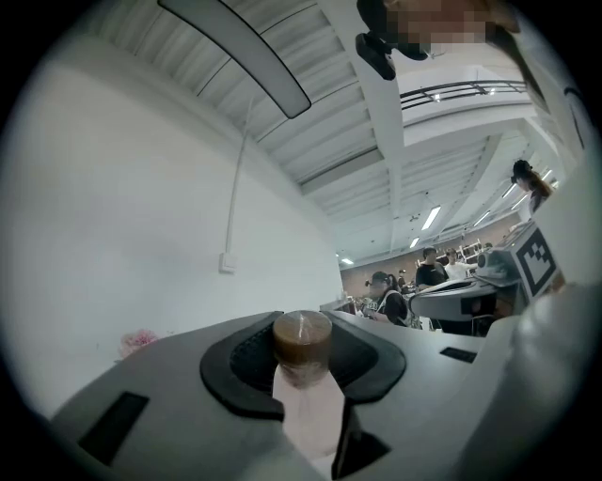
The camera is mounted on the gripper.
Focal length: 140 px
Operator: how about the brown cork cap at [302, 341], is it farther than 4 cm from the camera
Yes or no?
Robot: Yes
Operator: how about the spot at [184, 294], is it farther than 30 cm from the camera
Yes or no?
Robot: Yes
Operator: how about the spot at [265, 209], is it farther than 200 cm from the camera
Yes or no?
Robot: No
